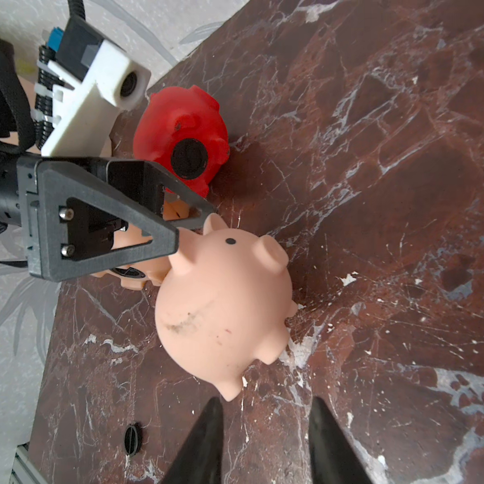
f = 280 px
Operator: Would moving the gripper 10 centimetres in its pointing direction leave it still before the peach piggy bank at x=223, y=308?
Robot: no
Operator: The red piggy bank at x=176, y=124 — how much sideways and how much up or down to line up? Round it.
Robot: left: 9 centimetres, up: 7 centimetres
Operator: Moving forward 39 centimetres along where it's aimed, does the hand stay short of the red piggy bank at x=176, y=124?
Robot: no
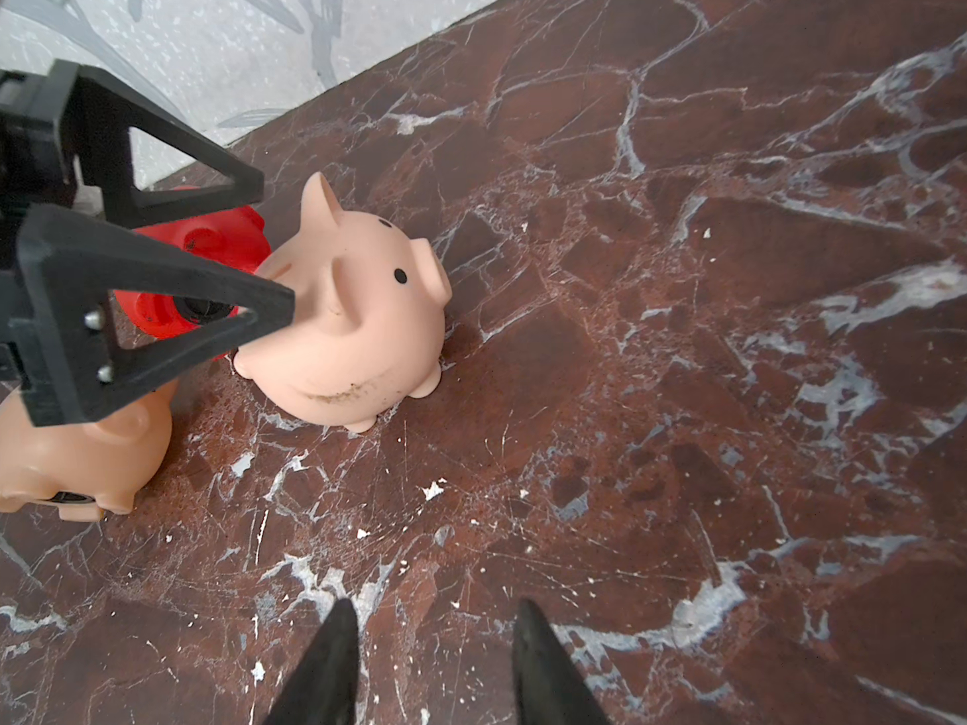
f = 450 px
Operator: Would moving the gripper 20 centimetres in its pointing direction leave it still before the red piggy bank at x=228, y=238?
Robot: yes
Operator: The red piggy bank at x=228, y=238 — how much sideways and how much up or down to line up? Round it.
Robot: left: 15 centimetres, up: 2 centimetres
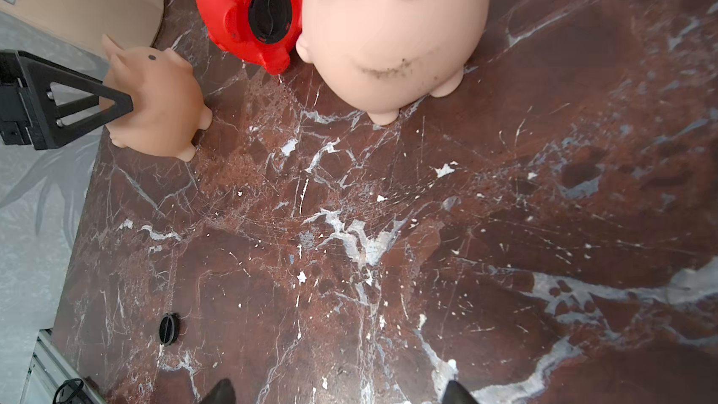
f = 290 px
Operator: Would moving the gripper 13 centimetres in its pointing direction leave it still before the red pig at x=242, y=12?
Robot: yes
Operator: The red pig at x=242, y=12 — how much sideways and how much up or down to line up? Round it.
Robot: left: 8 centimetres, up: 13 centimetres
